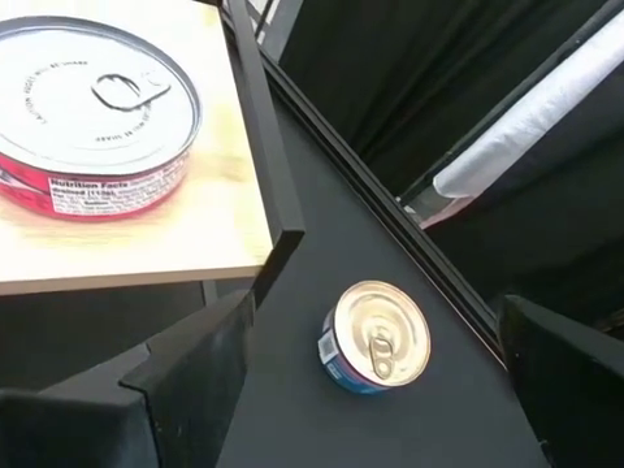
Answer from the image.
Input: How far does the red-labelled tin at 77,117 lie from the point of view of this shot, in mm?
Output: 166 mm
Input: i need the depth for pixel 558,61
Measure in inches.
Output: 38.9 in
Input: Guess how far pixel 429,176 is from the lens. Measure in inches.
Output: 55.8 in
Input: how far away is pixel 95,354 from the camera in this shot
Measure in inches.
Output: 11.2 in
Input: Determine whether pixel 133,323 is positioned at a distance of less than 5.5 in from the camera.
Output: No
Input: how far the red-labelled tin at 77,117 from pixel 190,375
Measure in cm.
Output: 13.6 cm
